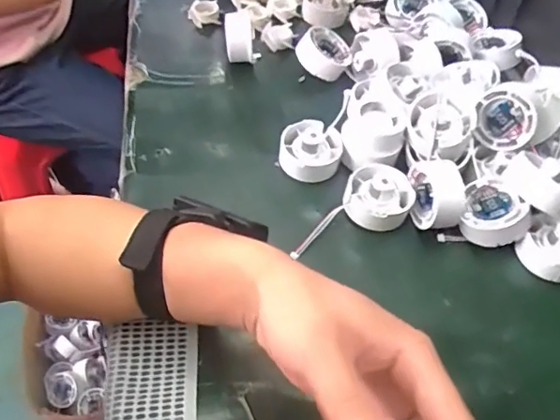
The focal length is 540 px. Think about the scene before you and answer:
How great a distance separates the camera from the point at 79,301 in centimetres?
35.5

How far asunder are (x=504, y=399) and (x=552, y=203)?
15.1cm

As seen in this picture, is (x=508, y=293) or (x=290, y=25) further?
(x=290, y=25)

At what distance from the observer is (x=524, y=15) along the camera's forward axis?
1.862 feet

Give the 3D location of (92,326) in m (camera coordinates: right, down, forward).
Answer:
(-0.340, 0.212, 0.955)

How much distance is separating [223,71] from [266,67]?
0.048 m

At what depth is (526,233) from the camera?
44.5cm

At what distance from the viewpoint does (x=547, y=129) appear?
0.475 m

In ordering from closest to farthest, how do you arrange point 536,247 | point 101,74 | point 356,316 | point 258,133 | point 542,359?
1. point 356,316
2. point 542,359
3. point 536,247
4. point 258,133
5. point 101,74

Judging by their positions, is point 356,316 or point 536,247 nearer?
point 356,316

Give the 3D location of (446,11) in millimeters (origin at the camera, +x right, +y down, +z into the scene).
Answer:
(177, -210, 579)

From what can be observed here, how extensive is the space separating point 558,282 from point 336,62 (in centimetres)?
28.7

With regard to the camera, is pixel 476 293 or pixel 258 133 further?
pixel 258 133

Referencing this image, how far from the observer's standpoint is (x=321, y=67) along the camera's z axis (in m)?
0.550

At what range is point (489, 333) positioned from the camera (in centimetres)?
40.5

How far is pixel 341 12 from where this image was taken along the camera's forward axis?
63.2 centimetres

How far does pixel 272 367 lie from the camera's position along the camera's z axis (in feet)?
1.187

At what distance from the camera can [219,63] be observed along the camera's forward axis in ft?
1.959

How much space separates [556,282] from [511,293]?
0.035 metres

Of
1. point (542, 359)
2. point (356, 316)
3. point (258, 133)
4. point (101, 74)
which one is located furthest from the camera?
point (101, 74)

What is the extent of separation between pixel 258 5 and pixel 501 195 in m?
0.375

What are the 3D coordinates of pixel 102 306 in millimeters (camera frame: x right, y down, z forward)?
(-118, 64, 352)

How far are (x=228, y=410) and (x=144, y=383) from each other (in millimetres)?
58
